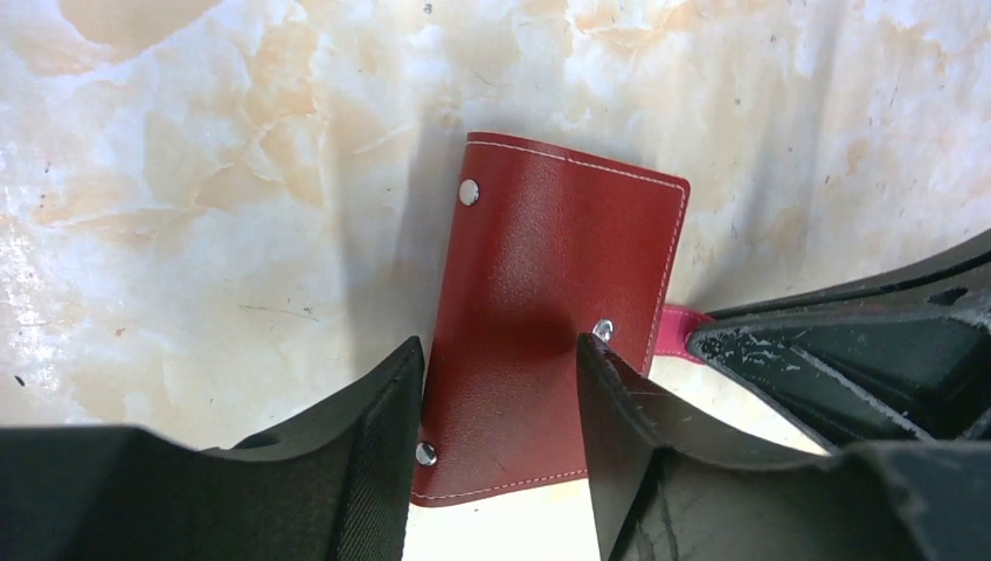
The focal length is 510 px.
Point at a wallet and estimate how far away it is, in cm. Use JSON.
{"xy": [566, 228], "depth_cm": 14.3}
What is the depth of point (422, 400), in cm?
14.6
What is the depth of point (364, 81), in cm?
13.3
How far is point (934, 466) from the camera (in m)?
0.03
